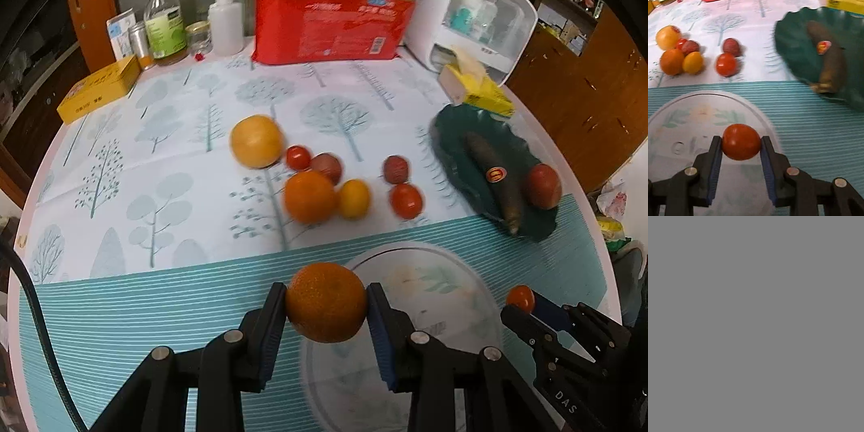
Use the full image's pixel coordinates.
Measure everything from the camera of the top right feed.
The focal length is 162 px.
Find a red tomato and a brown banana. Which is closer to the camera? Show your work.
Red tomato: pixel (741, 142), depth ≈ 10.9 cm
Brown banana: pixel (830, 59), depth ≈ 17.8 cm
Depths: 10.9 < 17.8
Closer to the camera: red tomato
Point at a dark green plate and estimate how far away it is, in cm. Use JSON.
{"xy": [796, 40], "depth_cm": 24.3}
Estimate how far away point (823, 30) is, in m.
0.208
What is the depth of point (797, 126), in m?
0.176
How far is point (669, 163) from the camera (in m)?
0.173
